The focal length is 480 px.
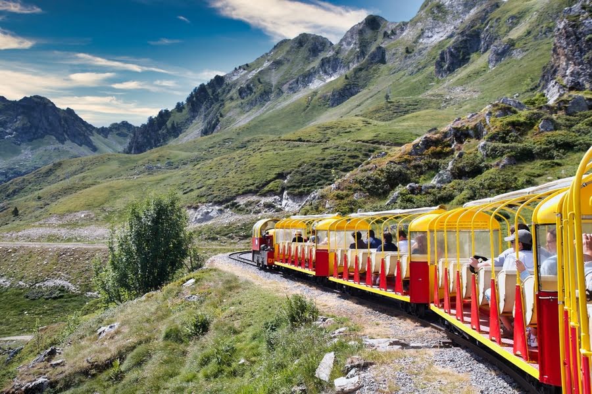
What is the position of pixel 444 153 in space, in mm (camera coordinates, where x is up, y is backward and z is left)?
(4787, -52938, -16306)

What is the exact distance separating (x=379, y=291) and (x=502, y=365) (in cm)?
714

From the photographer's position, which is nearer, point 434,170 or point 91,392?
point 91,392

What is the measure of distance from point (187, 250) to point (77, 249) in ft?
121

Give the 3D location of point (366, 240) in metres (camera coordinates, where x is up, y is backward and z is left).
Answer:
(-1.72, -19.00, -2.75)

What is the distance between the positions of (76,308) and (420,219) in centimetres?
4919

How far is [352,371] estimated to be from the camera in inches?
345

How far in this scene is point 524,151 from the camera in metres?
40.5

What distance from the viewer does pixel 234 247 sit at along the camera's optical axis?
5922cm

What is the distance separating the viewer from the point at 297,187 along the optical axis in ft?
261

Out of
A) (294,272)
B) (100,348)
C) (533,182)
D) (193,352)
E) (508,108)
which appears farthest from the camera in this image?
(508,108)

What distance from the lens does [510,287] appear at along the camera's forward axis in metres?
7.75

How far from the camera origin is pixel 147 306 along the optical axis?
83.1 feet

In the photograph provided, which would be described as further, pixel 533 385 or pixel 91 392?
pixel 91 392

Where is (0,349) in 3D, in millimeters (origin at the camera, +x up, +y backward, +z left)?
(-11887, -37594, 22981)

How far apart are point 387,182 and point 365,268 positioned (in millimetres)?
36887

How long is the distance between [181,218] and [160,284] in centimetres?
640

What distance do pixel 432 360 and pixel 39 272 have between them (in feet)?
219

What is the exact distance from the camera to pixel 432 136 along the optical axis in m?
56.0

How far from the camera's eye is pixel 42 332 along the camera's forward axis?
38219mm

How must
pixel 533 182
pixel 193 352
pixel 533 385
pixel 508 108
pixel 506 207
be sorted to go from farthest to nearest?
pixel 508 108
pixel 533 182
pixel 193 352
pixel 506 207
pixel 533 385

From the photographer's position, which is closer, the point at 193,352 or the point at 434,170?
the point at 193,352

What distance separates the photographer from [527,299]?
22.8 feet
